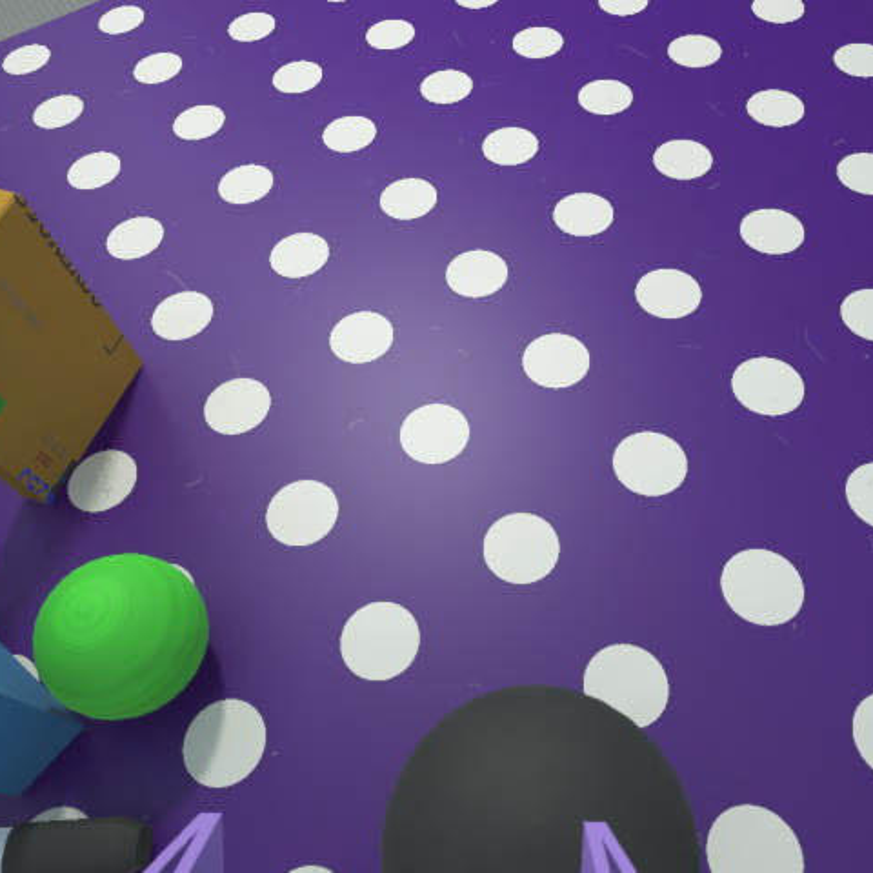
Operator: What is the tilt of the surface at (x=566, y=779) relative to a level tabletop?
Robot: 22°.
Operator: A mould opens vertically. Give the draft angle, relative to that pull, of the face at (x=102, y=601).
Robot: 79°.
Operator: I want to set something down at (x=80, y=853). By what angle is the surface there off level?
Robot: 4°.
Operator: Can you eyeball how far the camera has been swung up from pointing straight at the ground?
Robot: 31°.
